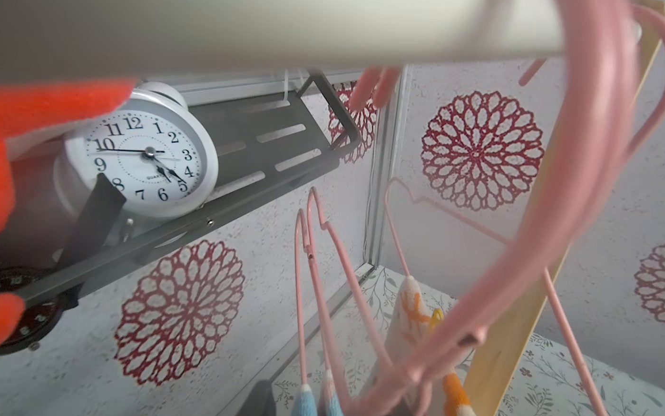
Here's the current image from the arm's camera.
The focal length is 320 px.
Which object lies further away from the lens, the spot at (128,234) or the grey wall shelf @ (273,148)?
grey wall shelf @ (273,148)
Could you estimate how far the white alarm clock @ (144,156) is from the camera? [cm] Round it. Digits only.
19
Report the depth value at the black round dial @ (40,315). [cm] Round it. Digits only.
15
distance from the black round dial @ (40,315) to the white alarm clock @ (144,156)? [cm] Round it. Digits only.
9
